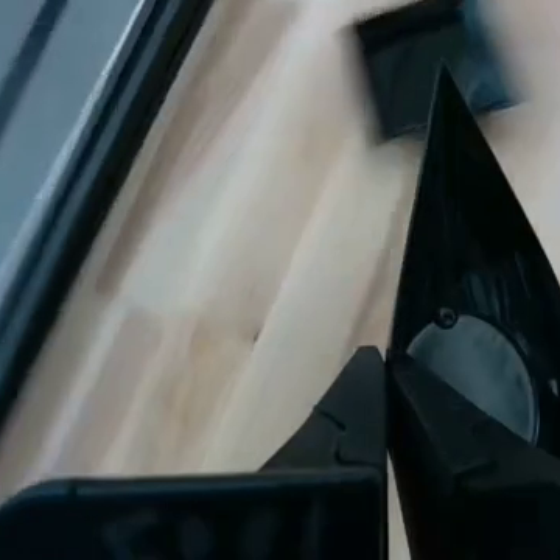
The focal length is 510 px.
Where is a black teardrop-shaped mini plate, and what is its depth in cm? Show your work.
Location: (484, 327)
Edges: (394, 319), (542, 248)
Size in pixels = sqrt((542 - 394)^2 + (319 - 248)^2) = 164 px
Actual size ≈ 3.6 cm
Depth = focal length * actual size / size in pixels = 510 * 3.6 / 164 = 11.2 cm
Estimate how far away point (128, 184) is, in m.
0.243
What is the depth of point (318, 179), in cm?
22.6
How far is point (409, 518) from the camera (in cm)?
8.3
